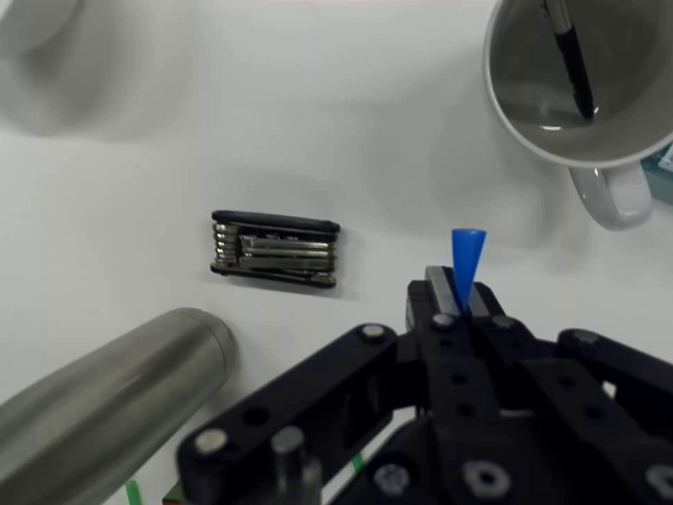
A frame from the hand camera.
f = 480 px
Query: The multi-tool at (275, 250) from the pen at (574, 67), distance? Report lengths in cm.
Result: ~19.7 cm.
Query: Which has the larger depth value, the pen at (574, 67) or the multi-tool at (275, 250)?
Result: The multi-tool.
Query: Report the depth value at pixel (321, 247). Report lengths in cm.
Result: ~31.8 cm.
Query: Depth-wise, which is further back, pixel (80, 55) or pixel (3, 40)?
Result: Pixel (80, 55).
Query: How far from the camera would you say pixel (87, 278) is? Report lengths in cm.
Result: ~39.0 cm.
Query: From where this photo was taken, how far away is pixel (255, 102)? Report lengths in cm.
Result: ~33.1 cm.
